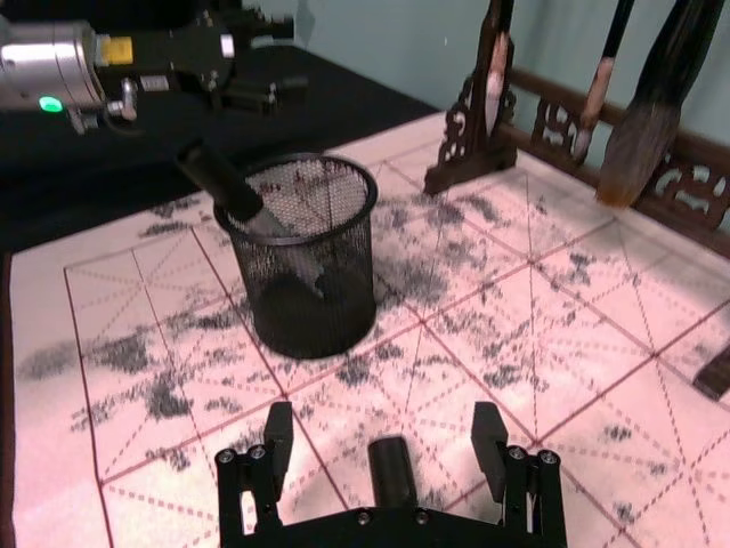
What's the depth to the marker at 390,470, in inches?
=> ~8.1in
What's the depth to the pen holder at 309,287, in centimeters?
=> ~24.2cm
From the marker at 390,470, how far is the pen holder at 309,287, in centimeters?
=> ~10.0cm
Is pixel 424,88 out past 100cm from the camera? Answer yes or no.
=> no
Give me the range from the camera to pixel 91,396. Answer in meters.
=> ~0.264m
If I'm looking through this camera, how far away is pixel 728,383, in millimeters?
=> ~235mm
